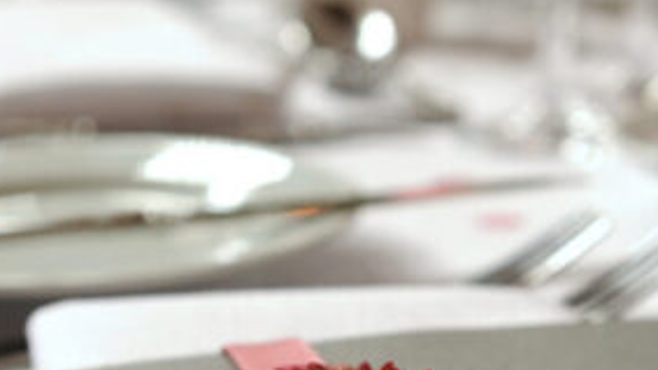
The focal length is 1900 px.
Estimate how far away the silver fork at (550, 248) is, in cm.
69.9
